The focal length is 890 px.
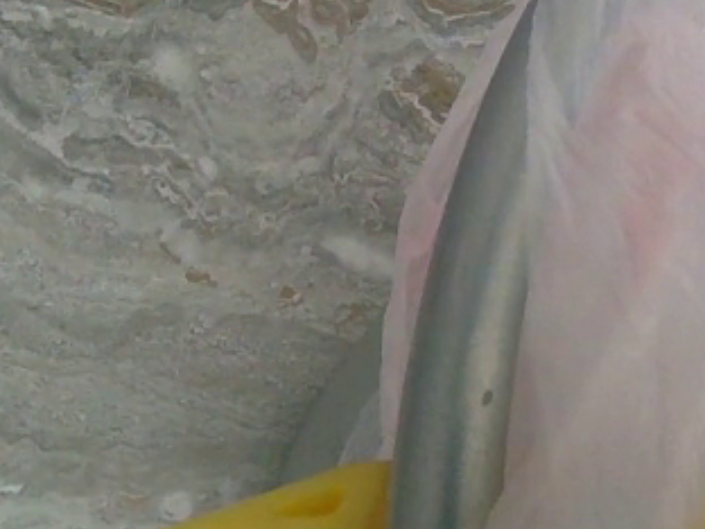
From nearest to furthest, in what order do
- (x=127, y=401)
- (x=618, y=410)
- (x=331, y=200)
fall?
1. (x=618, y=410)
2. (x=127, y=401)
3. (x=331, y=200)

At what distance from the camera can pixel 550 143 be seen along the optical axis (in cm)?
7.7

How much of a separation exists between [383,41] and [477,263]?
1.121 feet

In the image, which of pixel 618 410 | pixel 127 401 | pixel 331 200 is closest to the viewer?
pixel 618 410

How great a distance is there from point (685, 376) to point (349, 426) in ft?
0.939

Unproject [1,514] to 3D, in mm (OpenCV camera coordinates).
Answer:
(-112, 80, 321)

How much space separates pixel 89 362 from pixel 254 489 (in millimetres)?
74

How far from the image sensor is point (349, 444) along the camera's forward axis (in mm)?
340

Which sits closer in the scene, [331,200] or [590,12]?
[590,12]

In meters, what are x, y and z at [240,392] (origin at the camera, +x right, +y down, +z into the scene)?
(-0.040, 0.046, 0.346)

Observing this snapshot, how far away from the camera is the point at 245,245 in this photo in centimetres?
36.2

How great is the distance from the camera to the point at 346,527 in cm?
7.8

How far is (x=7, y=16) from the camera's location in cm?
36.9

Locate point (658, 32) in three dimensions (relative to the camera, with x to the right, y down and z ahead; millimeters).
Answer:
(30, -23, 82)

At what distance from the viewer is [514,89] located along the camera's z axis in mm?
80

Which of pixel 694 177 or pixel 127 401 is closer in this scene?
pixel 694 177

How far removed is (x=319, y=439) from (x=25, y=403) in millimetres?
102

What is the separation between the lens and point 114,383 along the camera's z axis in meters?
0.339

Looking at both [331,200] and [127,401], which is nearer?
[127,401]

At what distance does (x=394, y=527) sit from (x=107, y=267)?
0.961 feet

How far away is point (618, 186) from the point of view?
76 mm

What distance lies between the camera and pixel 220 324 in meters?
0.352

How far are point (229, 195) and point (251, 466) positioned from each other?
0.344ft
